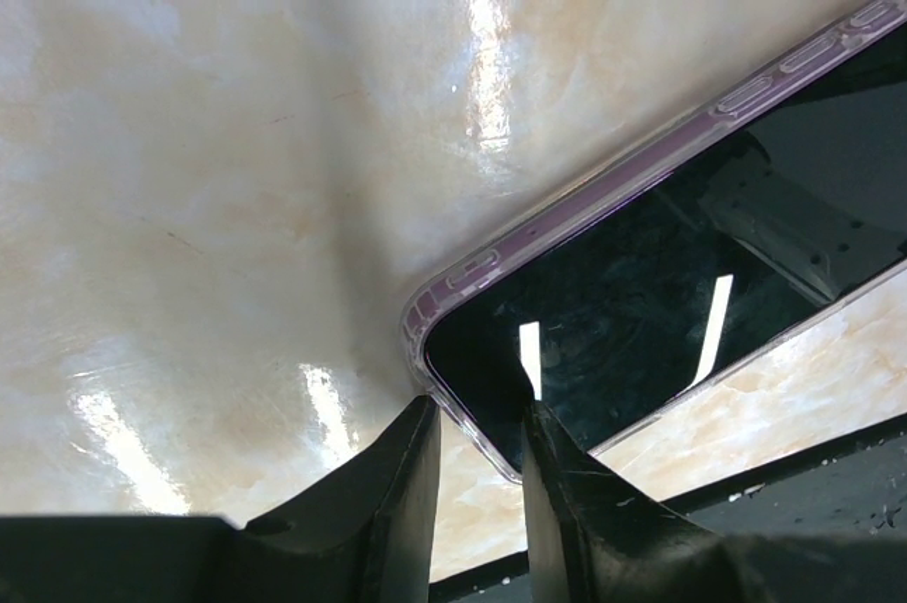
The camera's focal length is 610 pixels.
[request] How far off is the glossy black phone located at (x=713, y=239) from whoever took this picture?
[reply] roughly 13.7 centimetres
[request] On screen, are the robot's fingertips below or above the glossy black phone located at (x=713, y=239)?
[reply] below
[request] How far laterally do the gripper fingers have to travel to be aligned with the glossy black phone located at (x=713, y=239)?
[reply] 5.4 centimetres right
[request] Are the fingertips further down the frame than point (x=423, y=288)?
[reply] yes
